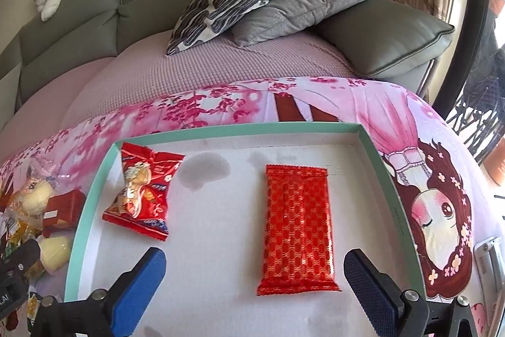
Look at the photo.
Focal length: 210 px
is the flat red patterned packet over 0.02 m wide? yes
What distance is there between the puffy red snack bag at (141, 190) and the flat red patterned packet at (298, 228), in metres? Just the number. 0.134
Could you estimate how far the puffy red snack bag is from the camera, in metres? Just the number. 0.165
